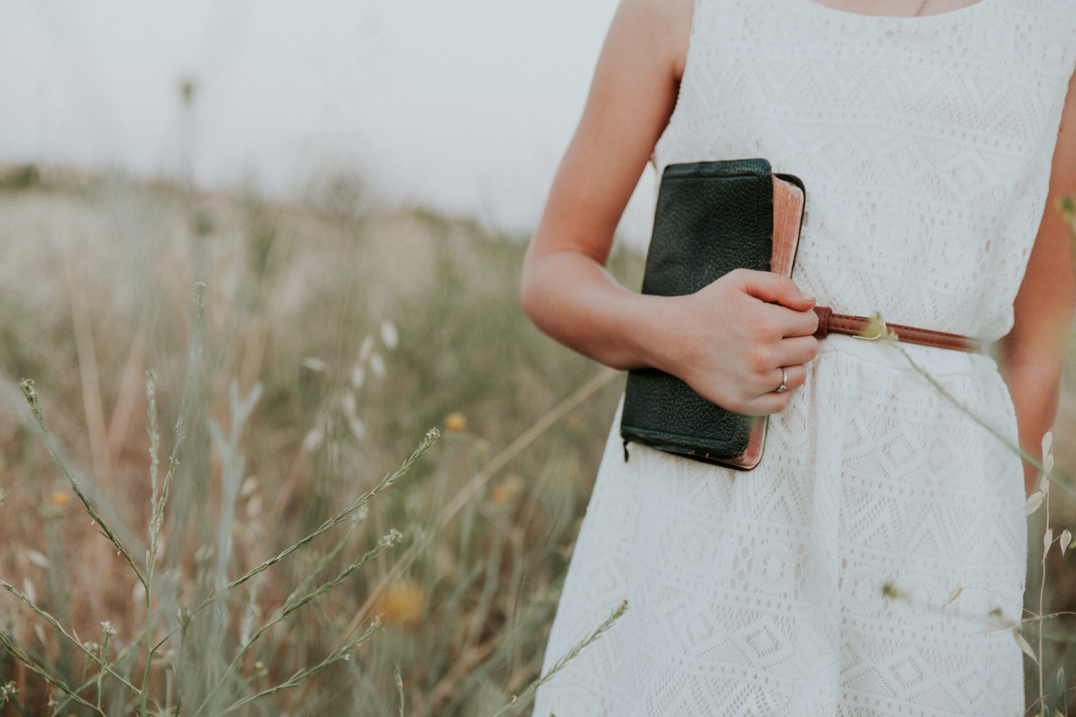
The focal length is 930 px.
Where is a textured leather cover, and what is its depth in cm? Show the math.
Pixel: (689, 263)
Endpoints: (673, 450), (725, 160)
Apparent span = sqrt((725 - 673)^2 + (450 - 160)^2) = 295 px
True span ≈ 21.0 cm
Distance = focal length * true span / apparent span = 930 * 21.0 / 295 = 66.2 cm
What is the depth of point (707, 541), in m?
0.674
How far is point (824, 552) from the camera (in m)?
0.635
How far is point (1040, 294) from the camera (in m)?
0.764
